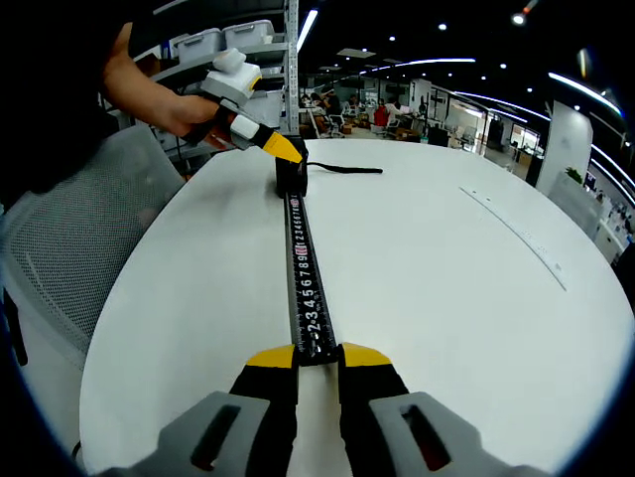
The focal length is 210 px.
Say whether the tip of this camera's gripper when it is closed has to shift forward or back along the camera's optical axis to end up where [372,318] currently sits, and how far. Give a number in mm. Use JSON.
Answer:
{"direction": "forward", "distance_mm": 21}

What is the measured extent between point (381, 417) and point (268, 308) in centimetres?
12.2

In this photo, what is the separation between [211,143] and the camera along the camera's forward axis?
0.277m

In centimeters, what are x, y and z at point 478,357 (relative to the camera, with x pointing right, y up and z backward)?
(11.8, -8.3, -10.9)

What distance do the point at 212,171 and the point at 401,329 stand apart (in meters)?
0.494

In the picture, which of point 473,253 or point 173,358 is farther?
point 473,253

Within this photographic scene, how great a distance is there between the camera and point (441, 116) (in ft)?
14.569

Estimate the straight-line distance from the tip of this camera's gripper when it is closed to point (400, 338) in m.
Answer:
0.052

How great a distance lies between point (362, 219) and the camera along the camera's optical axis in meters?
0.250

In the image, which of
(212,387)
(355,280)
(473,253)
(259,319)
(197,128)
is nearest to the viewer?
(212,387)

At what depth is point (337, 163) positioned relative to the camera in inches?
16.76

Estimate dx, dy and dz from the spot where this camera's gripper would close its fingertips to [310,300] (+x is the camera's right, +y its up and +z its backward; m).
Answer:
(-0.012, 0.024, -0.022)

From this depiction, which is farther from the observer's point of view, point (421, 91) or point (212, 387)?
point (421, 91)

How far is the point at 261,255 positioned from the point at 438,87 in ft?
23.659

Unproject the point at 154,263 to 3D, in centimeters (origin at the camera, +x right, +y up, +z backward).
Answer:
(-19.3, -1.9, -18.7)

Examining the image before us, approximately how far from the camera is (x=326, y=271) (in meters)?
0.184

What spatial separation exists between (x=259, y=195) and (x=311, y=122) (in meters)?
4.176

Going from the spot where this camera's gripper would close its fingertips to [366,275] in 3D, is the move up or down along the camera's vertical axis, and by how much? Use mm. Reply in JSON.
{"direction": "up", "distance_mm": 37}

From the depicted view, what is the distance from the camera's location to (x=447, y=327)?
134mm

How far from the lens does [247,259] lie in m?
0.195

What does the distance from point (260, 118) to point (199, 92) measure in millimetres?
1088

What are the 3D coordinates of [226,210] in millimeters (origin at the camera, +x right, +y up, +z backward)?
(-134, 52, -273)

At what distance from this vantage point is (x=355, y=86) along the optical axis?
490.9 cm

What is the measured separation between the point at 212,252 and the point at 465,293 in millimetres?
255

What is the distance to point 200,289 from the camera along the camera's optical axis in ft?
0.538

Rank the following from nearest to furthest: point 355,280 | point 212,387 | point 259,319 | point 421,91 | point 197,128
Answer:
1. point 212,387
2. point 259,319
3. point 355,280
4. point 197,128
5. point 421,91

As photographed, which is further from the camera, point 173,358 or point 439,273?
point 439,273
